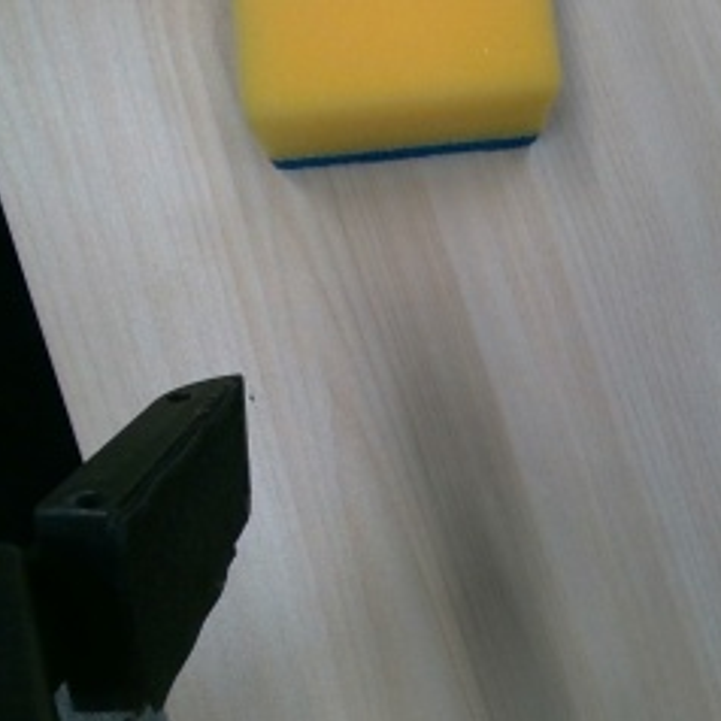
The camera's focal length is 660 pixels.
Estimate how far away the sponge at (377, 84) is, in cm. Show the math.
True size ~ 6.8 cm
Endpoints: (240, 84), (558, 84)
Size in the image = 558 - 240 = 318 px
Depth = focal length * true size / size in the image = 660 * 6.8 / 318 = 14.1 cm
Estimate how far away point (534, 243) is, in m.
0.172
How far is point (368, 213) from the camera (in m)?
0.171
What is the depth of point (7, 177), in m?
0.169
